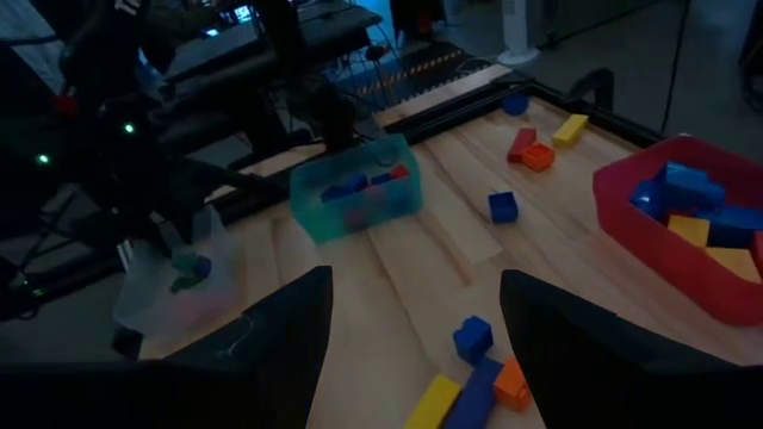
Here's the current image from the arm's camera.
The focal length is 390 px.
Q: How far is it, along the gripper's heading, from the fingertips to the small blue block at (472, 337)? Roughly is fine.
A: 19 cm
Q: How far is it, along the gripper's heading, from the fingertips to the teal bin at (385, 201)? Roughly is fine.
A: 41 cm
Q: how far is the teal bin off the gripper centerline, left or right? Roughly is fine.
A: 1 cm left
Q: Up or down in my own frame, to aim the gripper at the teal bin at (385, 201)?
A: down
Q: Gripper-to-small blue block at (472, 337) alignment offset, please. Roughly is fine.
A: 7 cm right, 17 cm down
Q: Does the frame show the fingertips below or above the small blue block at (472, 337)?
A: above
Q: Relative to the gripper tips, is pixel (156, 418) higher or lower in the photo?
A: lower
